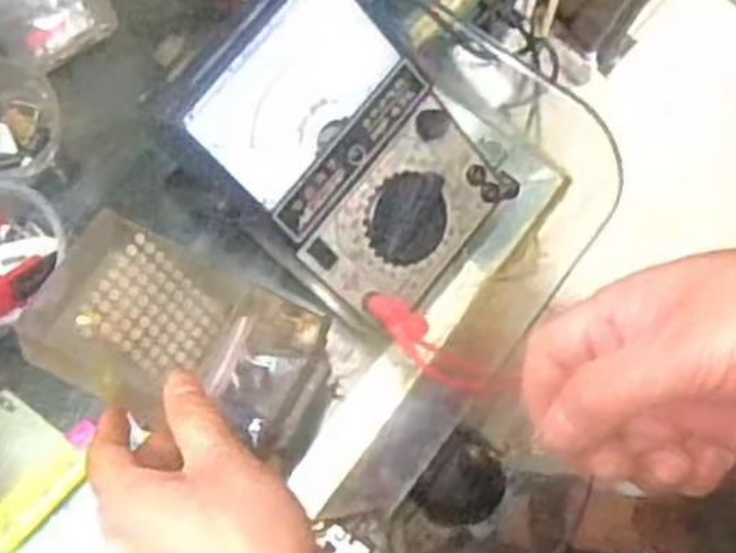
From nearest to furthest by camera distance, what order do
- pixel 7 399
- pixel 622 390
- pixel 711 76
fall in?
pixel 622 390, pixel 7 399, pixel 711 76

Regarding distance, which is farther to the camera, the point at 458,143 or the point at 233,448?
the point at 458,143

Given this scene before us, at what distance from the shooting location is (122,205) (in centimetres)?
59.9

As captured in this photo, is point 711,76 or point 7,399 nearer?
point 7,399

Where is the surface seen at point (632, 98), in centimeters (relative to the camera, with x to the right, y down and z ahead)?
(42.0, -28.2, 153.6)

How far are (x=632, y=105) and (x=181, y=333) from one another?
3.983 feet

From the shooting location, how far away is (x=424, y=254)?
1.598 feet

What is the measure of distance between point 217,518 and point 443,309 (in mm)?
232

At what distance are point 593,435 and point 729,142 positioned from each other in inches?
50.91

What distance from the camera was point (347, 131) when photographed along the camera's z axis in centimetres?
45.0

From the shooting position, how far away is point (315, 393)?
1.527 ft

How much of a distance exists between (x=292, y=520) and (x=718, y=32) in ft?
4.662

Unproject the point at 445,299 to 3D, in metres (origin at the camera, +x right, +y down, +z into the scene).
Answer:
(0.045, 0.014, 0.547)

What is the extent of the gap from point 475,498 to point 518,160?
0.735 feet

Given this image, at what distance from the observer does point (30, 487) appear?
49.2 centimetres

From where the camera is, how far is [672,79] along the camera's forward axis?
154.2 centimetres

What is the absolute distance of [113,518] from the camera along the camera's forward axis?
37.4cm

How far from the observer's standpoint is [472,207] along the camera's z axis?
497 millimetres

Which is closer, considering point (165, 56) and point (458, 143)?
point (458, 143)

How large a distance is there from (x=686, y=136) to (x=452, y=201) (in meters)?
1.129

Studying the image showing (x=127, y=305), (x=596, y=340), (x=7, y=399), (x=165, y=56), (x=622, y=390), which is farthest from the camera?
(x=165, y=56)

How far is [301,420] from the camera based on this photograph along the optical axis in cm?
45.5

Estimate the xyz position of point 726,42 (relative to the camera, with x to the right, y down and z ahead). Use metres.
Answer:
(0.574, -0.374, 1.563)
